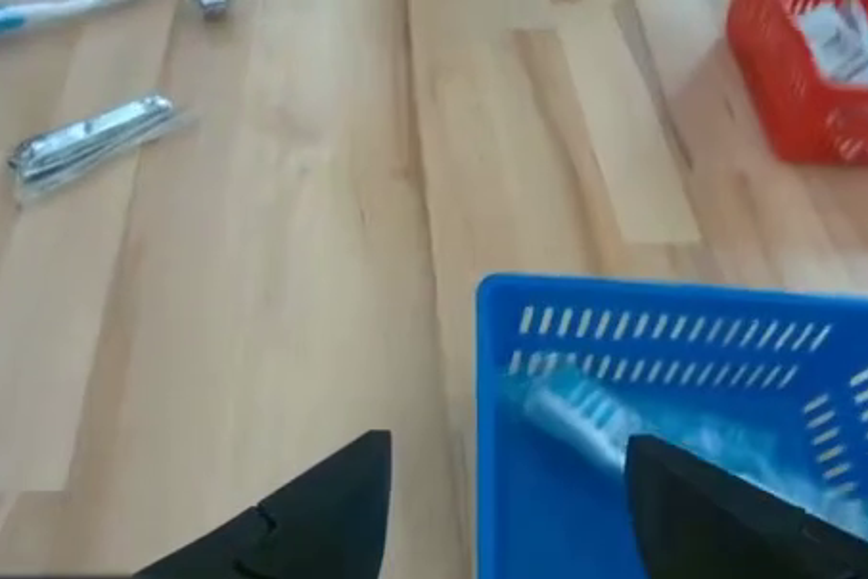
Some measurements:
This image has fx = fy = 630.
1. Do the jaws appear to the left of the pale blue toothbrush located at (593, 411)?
Yep
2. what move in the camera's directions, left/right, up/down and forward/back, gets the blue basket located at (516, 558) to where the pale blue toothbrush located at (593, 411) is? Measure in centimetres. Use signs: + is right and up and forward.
2.6, 5.2, -0.3
